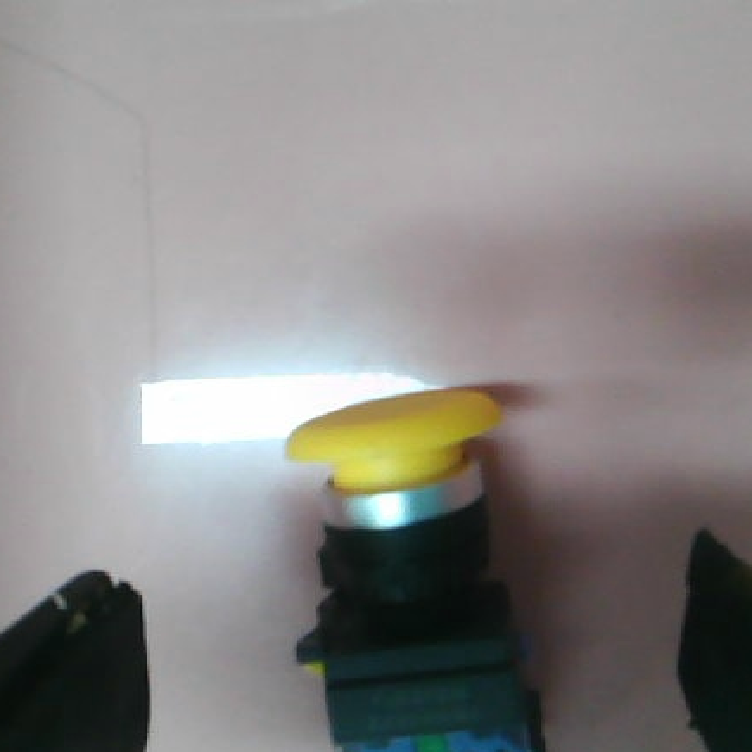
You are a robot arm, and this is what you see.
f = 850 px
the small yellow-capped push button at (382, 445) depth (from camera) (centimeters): 13.9
